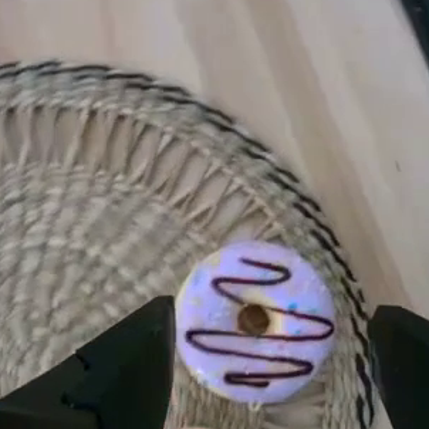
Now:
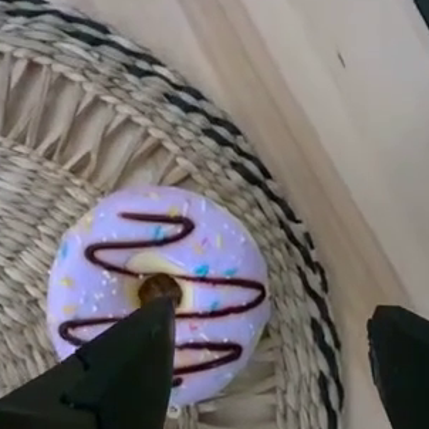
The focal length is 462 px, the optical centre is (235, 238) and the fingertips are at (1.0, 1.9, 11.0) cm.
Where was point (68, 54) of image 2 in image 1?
[203, 135]
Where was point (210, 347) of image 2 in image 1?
[292, 361]
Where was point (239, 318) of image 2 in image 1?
[314, 344]
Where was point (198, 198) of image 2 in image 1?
[293, 255]
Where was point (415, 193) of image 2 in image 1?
out of view
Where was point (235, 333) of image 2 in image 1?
[310, 354]
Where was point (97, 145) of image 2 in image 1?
[215, 203]
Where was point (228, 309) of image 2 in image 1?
[307, 336]
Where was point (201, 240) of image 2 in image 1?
[294, 285]
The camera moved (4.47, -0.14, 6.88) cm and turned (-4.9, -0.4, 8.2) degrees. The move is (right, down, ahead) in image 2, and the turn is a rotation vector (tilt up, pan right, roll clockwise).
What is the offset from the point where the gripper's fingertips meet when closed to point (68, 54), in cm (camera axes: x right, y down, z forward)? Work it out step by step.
In image 1: (203, 135)
Lens distortion: small
Corrected for the turn = (203, 135) rotated by (4.9, 0.4, -8.2) degrees = (188, 98)
Parallax in x = 188 - 68 = 120 px
Pixels from centre = 188 - 235 = -47 px
Depth = (focal length · move right - pixels from centre · move ahead) / parallax = (462 · 4.47 - (-47) · 6.88) / 120 = (2065.14 - (-323.36)) / 120 = 2388.5 / 120 = 19.9 cm
Right of the camera = (x - centre x) · depth / focal length = (68 - 235) · 19.9 / 462 = -7.2 cm
Down from the camera = (y - centre y) · depth / focal length = (54 - 238) · 19.9 / 462 = -7.9 cm
Offset = (right, down, depth) - fingertips = (-7.2, -7.9, 19.9) - (1.0, 1.9, 11.0) = (-8.2, -9.8, 8.9) cm
Would the fingertips close on that exact spot? no
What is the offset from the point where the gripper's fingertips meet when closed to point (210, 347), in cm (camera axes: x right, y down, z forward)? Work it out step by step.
In image 1: (292, 361)
Lens distortion: small
Corrected for the turn = (292, 361) rotated by (4.9, 0.4, -8.2) degrees = (308, 310)
Parallax in x = 308 - 210 = 98 px
Pixels from centre = 308 - 235 = 73 px
Depth = (focal length · move right - pixels from centre · move ahead) / parallax = (462 · 4.47 - 73 · 6.88) / 98 = (2065.14 - 502.24) / 98 = 1562.9 / 98 = 15.9 cm
Right of the camera = (x - centre x) · depth / focal length = (210 - 235) · 15.9 / 462 = -0.9 cm
Down from the camera = (y - centre y) · depth / focal length = (347 - 238) · 15.9 / 462 = 3.8 cm
Offset = (right, down, depth) - fingertips = (-0.9, 3.8, 15.9) - (1.0, 1.9, 11.0) = (-1.9, 1.9, 4.9) cm
Would the fingertips close on that exact spot? no
